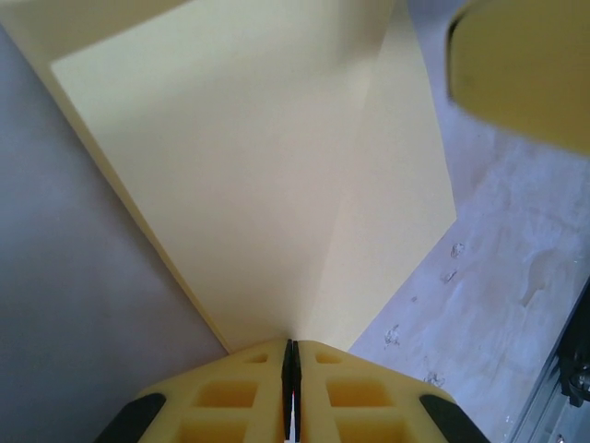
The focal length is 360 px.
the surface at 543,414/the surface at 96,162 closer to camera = surface at 96,162
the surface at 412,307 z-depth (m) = 0.13
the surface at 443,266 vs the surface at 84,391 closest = surface at 84,391
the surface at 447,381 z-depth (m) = 0.15
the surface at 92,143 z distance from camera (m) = 0.06
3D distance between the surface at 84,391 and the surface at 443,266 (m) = 0.12
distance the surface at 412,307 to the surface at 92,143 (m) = 0.11
